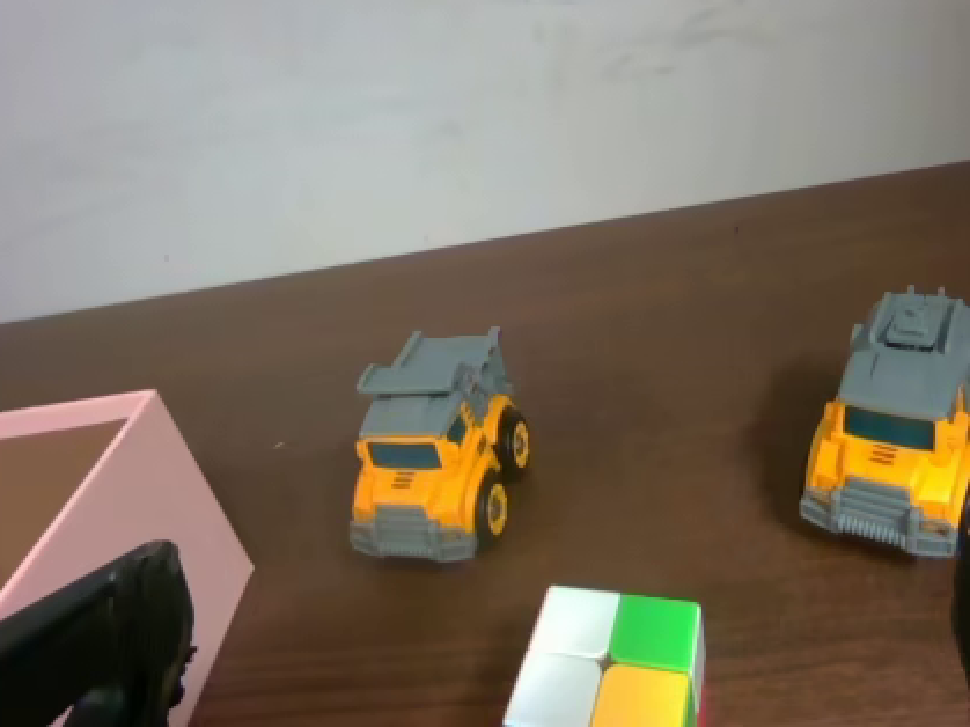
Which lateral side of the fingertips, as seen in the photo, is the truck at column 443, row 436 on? left
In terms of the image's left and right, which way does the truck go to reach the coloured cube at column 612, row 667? right
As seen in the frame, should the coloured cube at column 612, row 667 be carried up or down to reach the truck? up
